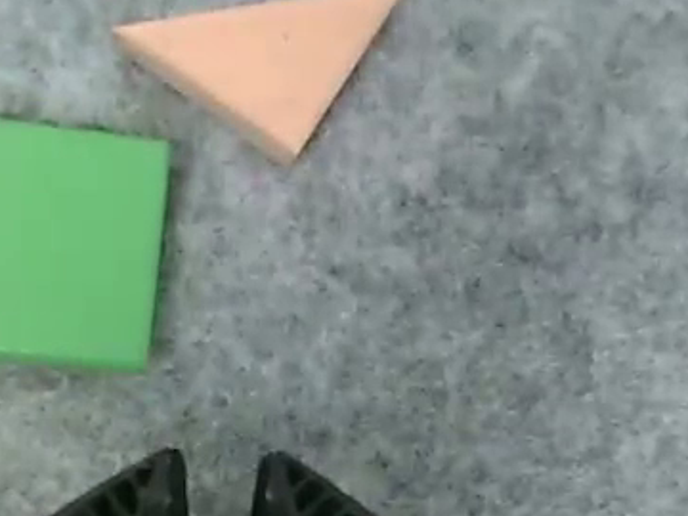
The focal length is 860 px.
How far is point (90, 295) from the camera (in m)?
0.123
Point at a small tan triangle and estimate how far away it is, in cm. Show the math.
Position in the image: (272, 54)
Opposite edges: (258, 2), (283, 162)
Span in the image = √((283 - 258)² + (162 - 2)²) = 162 px
Actual span ≈ 2.4 cm
Distance from the camera = focal length · actual span / span in the image = 860 · 2.4 / 162 = 12.7 cm
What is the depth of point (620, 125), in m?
0.145
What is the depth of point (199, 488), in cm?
13.1
